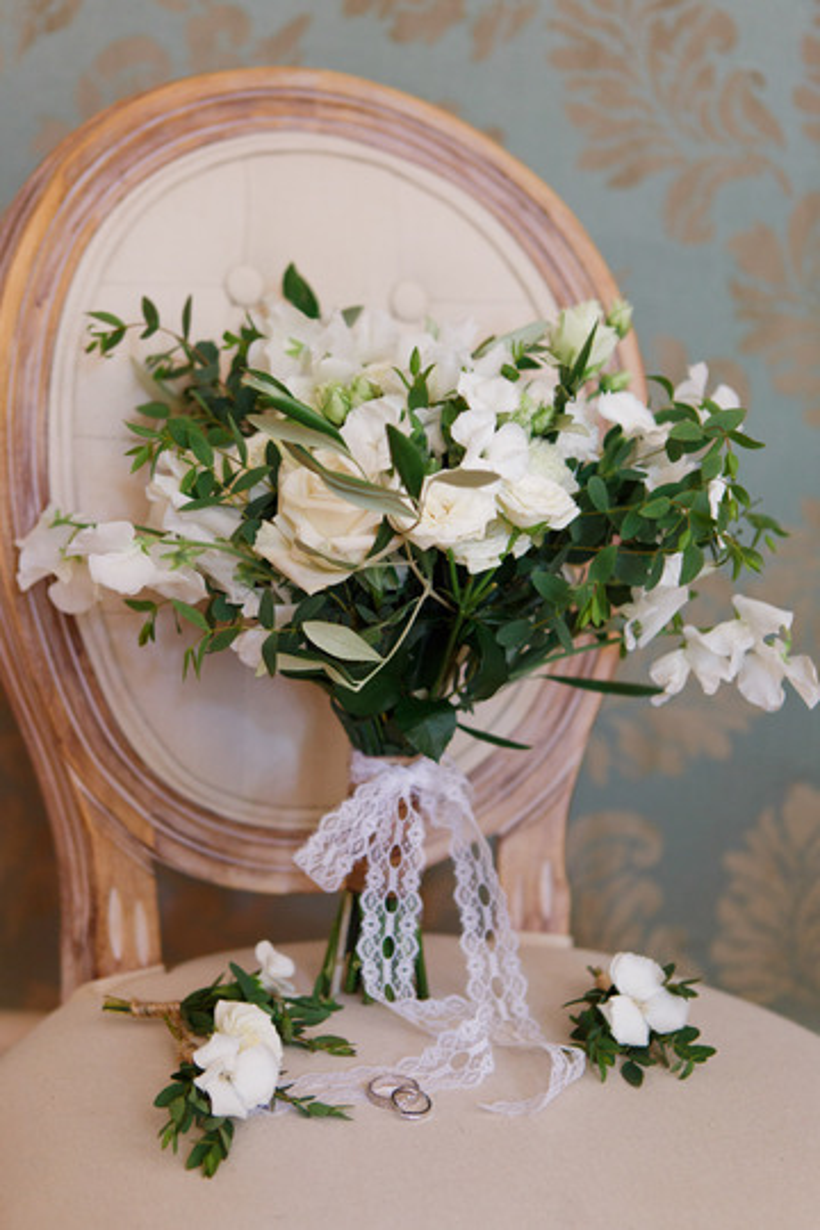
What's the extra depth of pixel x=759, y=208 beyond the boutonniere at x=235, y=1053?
~51.2 cm
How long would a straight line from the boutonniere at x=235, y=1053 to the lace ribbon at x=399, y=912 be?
~16.5 cm
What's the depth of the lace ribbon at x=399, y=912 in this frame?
~102.4 cm
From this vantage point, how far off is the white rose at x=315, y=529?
~90.3 cm
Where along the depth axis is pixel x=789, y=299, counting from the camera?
~140.9 cm
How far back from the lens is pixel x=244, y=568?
~96.4 cm
